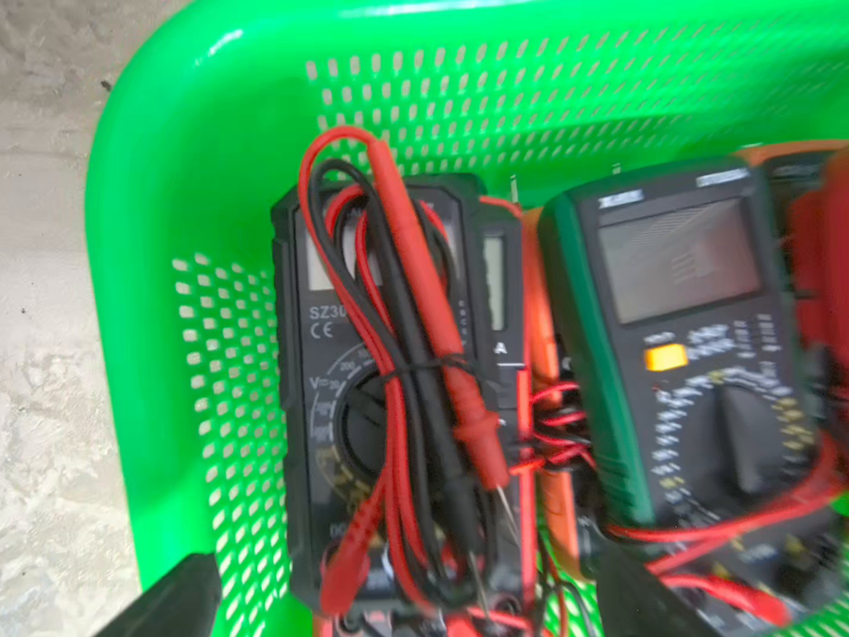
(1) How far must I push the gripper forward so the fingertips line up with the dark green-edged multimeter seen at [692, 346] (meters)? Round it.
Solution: 0.06 m
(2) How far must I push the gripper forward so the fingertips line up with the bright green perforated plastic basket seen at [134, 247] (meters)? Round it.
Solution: 0.05 m
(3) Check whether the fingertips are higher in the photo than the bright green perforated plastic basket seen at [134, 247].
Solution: no
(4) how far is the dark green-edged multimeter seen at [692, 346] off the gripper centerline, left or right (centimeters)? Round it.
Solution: 10 cm to the right
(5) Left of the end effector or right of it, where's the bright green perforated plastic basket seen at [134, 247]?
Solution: left
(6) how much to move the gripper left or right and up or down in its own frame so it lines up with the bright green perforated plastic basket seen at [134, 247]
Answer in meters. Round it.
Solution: 0.07 m to the left, then 0.06 m up
